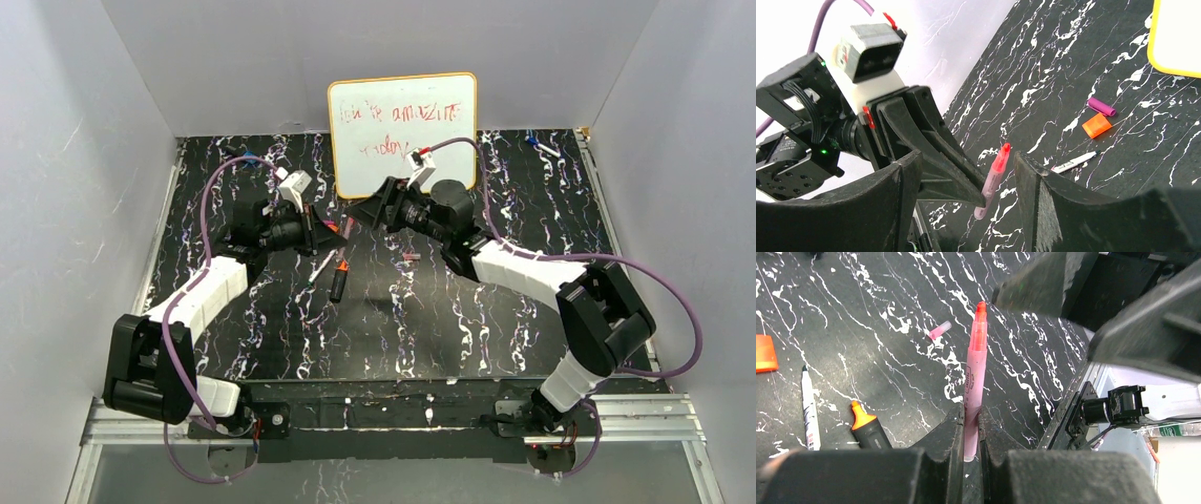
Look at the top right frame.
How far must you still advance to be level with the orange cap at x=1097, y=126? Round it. 12cm from the fingertips.
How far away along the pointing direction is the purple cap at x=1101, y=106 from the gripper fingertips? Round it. 15cm more.
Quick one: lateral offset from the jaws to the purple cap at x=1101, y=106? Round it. Estimate: 18cm right.
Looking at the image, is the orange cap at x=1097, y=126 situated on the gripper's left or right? Going by the photo, right.
